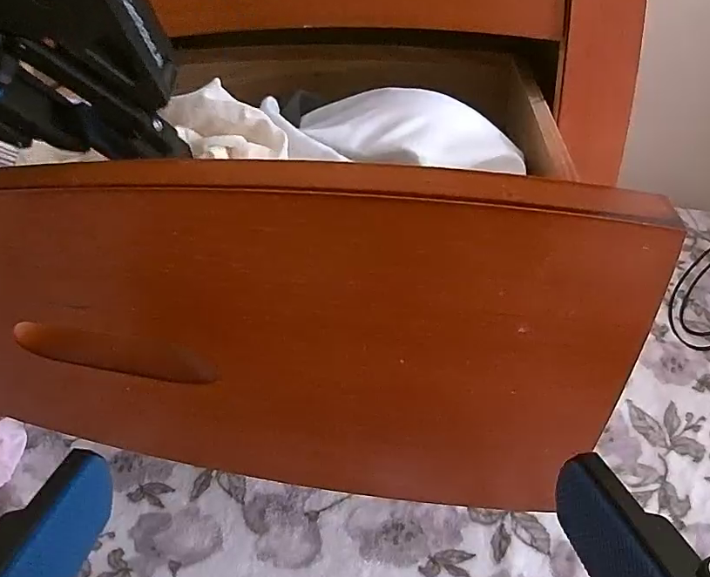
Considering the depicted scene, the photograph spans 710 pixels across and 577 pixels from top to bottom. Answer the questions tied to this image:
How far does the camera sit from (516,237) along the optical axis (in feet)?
0.433

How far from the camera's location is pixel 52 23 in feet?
0.376

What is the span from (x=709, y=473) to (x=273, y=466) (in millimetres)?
344

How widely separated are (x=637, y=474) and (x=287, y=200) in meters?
0.349

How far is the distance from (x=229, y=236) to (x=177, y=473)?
279mm

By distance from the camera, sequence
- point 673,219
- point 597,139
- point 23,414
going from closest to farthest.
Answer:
point 673,219 → point 23,414 → point 597,139

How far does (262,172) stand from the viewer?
5.49 inches

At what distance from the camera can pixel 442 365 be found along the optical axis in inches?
6.42

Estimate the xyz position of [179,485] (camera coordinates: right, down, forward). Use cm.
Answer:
(-12.5, 14.2, 35.3)

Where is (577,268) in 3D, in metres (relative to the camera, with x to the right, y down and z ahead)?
(0.059, -0.005, 0.134)

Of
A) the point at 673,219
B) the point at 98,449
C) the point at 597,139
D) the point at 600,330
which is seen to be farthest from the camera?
the point at 98,449

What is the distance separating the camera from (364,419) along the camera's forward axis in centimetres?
18.6

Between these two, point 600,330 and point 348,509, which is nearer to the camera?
point 600,330

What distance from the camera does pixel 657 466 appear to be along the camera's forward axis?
1.140 feet

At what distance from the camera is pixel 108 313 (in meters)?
0.176

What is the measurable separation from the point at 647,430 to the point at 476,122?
0.940ft

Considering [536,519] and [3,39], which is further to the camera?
[536,519]

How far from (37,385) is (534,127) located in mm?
288

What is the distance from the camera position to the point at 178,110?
0.236 metres

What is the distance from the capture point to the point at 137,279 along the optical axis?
0.536 feet

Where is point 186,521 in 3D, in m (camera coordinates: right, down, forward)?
(-0.114, 0.160, 0.330)

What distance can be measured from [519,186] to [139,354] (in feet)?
0.491

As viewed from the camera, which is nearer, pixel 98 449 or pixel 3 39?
pixel 3 39
